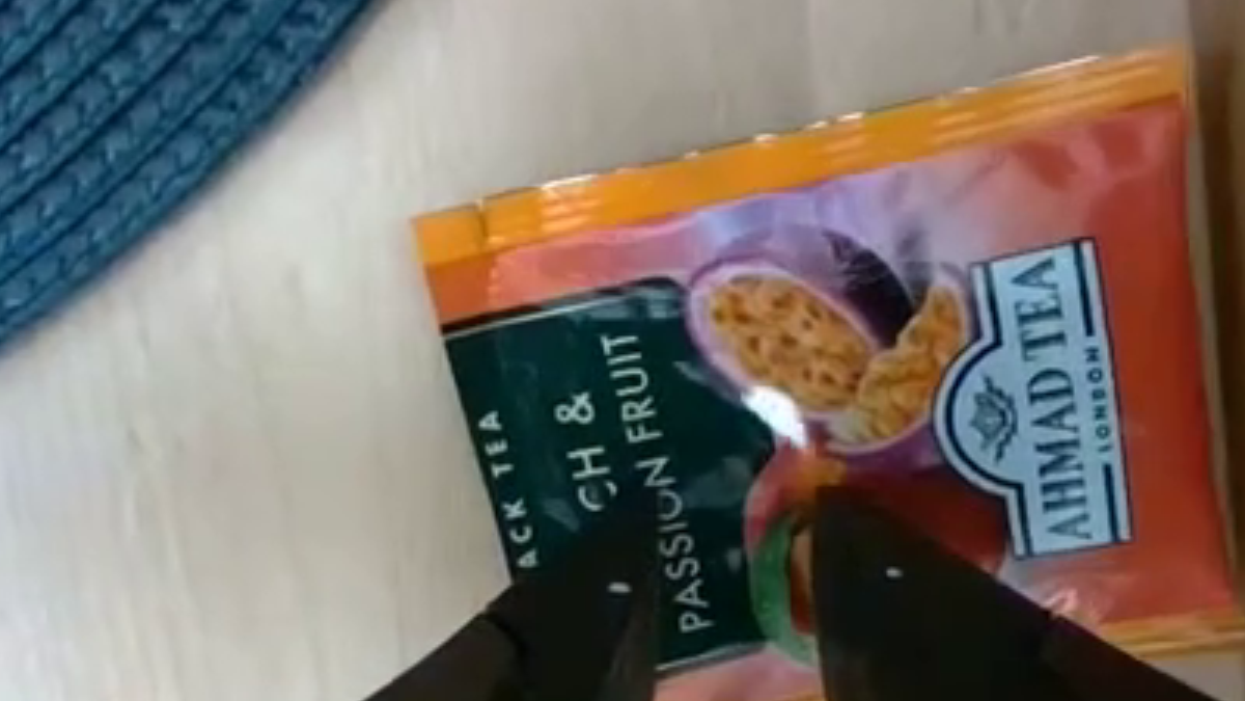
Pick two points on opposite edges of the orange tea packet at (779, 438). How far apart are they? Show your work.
True size ~ 6.9 cm
Endpoints: (494, 504), (1201, 342)
Apparent size = sqrt((1201 - 494)**2 + (504 - 342)**2) = 725 px
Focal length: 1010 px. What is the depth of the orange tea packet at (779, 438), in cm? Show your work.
Distance from the camera = focal length * true size / apparent size = 1010 * 6.9 / 725 = 9.6 cm
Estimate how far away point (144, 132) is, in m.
0.091
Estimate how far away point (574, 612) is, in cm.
7.4
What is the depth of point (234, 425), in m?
0.096
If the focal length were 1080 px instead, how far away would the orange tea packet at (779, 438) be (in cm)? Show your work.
Distance from the camera = focal length * true size / apparent size = 1080 * 6.9 / 725 = 10.3 cm
